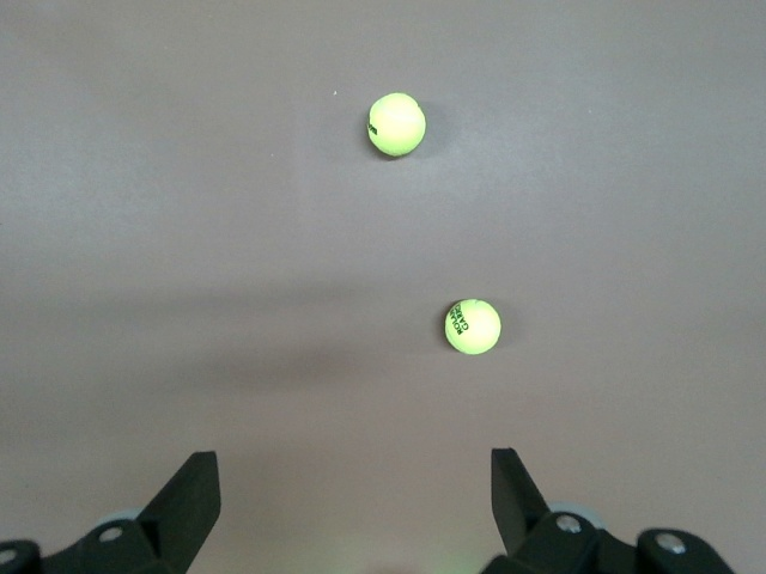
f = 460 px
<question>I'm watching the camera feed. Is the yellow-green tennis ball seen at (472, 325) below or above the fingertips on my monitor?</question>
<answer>above</answer>
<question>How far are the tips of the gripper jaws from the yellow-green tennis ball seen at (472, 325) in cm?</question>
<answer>about 40.6 cm</answer>
